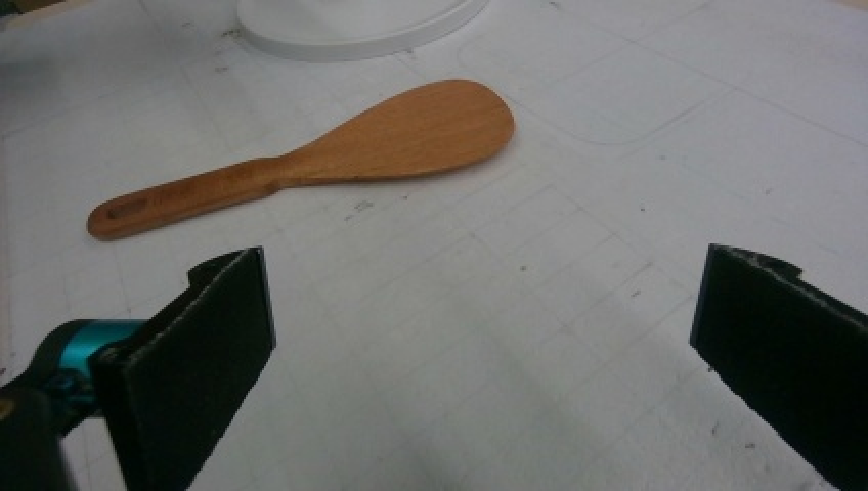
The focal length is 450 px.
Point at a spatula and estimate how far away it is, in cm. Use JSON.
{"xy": [338, 154], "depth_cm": 23.3}
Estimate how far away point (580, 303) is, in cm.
17.3
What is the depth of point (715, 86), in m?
0.251
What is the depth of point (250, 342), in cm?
8.3
